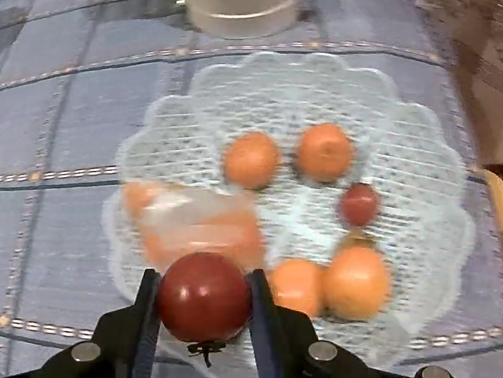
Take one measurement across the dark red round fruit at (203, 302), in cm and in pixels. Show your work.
Physical span ≈ 2.8 cm
Edge pixels: (203, 252), (203, 341)
Span in pixels = 341 - 252 = 89 px
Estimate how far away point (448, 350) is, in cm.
18.7
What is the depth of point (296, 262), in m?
0.209
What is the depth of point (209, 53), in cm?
34.1
